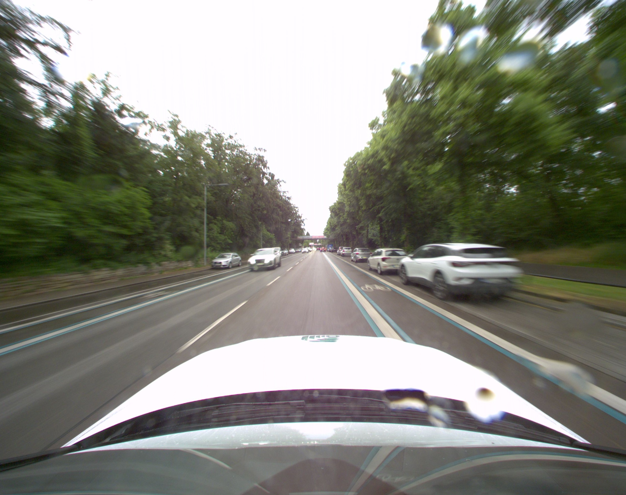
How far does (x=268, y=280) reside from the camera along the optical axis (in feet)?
37.1

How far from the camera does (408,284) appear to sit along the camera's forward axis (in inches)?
359

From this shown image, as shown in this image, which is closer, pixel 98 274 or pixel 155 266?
pixel 98 274

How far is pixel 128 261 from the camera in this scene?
1526cm

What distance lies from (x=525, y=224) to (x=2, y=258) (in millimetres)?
25537

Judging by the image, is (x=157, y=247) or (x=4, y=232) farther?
(x=157, y=247)

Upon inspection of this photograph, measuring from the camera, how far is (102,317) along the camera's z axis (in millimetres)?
5935

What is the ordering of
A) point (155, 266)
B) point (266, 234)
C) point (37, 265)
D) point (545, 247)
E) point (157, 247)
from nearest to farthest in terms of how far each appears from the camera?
1. point (37, 265)
2. point (545, 247)
3. point (155, 266)
4. point (157, 247)
5. point (266, 234)

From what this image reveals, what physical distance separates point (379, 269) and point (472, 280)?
709cm

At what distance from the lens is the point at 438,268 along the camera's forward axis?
6.83 m

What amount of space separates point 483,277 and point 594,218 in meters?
12.3

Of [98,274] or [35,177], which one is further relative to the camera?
[98,274]

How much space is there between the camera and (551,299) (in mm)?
5932

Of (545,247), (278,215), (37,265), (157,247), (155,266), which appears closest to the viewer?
(37,265)

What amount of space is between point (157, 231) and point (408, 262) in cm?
1887

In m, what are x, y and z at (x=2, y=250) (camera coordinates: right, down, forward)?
(-12.30, 0.15, 9.13)

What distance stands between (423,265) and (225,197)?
26529 mm

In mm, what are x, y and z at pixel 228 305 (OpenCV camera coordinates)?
(-2434, 1603, 6420)

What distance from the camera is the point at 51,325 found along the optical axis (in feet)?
18.1

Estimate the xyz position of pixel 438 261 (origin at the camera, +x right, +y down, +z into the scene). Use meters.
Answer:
(3.53, 0.45, 6.84)

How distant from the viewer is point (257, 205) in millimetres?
39631

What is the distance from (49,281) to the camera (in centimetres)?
1041

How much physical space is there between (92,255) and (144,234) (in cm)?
427
